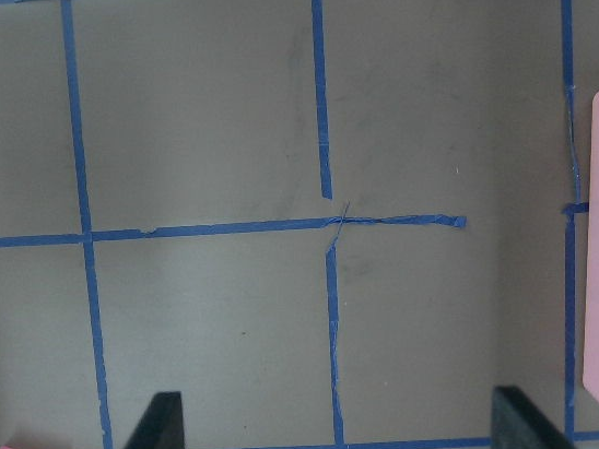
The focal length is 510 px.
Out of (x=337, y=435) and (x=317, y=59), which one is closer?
(x=317, y=59)

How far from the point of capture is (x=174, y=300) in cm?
51.1

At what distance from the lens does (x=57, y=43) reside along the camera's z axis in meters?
0.491

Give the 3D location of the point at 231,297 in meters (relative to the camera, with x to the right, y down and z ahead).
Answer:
(-0.069, 0.073, 0.510)

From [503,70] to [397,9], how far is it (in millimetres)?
117

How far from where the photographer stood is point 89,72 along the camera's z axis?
49.3 centimetres

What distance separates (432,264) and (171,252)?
0.852 feet

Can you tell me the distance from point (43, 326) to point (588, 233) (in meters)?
0.552

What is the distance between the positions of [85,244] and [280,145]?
219 mm

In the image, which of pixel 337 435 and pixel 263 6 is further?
pixel 337 435

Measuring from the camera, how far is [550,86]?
485 mm

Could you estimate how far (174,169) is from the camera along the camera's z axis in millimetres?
500

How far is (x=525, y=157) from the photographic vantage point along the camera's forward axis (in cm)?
49.2

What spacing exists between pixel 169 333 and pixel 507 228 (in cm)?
35.1

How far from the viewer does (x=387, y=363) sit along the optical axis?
0.512 metres

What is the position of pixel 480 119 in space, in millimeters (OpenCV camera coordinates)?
(174, -101, 489)

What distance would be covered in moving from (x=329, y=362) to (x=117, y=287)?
0.743 feet

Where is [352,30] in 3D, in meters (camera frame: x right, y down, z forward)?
(0.051, -0.186, 0.484)

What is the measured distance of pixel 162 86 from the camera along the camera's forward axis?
493 millimetres

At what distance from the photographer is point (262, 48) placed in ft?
1.599
